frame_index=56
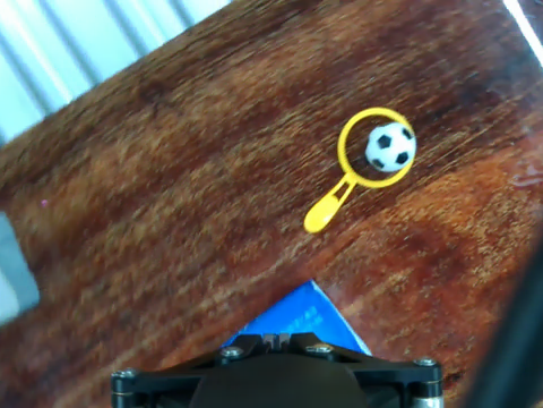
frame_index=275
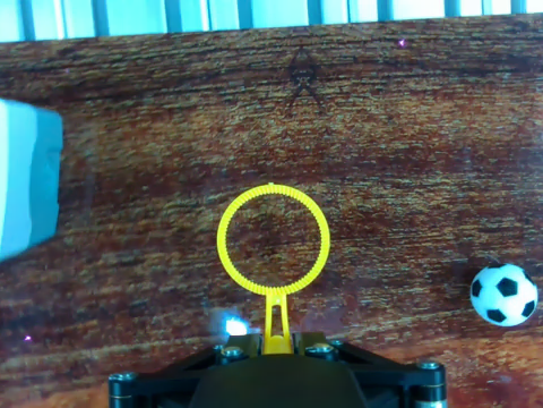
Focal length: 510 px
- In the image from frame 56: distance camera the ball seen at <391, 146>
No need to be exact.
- The depth is 36 centimeters.
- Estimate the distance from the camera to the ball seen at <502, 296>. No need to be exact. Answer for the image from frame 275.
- It's about 28 centimeters away.
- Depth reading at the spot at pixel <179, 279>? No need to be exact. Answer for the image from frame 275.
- Roughly 30 centimeters.
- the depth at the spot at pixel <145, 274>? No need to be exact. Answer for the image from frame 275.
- Approximately 30 centimeters.
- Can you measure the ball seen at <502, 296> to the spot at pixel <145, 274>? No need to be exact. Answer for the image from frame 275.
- About 20 centimeters, straight-line.
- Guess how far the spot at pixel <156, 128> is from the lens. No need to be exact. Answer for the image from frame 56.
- About 39 centimeters from the camera.
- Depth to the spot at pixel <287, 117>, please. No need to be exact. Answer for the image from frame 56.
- Estimated at 39 centimeters.
